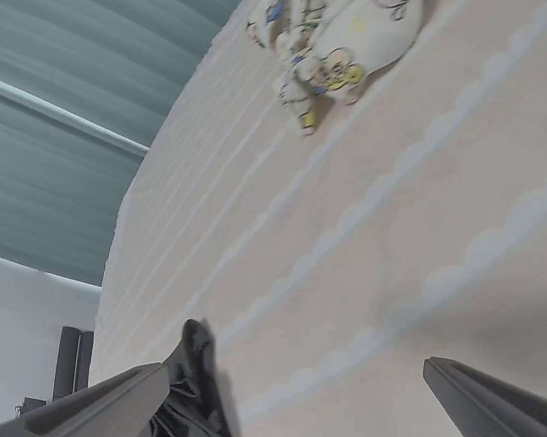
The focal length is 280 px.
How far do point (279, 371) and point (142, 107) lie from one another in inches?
66.31

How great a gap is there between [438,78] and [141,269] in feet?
2.175

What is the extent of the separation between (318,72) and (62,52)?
5.462ft

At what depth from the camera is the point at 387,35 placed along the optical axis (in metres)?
0.190

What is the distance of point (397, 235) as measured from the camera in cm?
16.0

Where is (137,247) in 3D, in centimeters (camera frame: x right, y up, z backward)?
(-38.4, -7.9, -75.0)

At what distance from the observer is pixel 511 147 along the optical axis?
11.8cm

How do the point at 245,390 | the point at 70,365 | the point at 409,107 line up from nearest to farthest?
the point at 409,107
the point at 245,390
the point at 70,365

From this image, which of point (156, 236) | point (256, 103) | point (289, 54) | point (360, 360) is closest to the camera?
point (360, 360)

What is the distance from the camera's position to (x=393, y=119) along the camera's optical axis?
0.622ft

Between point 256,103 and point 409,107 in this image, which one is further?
point 256,103

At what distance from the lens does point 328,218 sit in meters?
0.210

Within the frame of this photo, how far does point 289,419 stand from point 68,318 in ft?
8.927

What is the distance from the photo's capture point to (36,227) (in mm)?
1806

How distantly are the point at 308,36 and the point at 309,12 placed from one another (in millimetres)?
28

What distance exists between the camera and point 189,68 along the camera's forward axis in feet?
4.632

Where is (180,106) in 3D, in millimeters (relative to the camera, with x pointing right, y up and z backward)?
(-364, 437, -1035)

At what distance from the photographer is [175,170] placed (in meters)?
0.673

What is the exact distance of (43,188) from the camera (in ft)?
5.329

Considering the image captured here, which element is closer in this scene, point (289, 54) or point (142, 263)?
point (289, 54)

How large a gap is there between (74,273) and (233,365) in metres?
2.647

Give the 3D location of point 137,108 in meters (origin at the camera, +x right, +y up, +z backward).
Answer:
(-0.789, 0.635, -1.486)

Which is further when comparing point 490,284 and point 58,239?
point 58,239
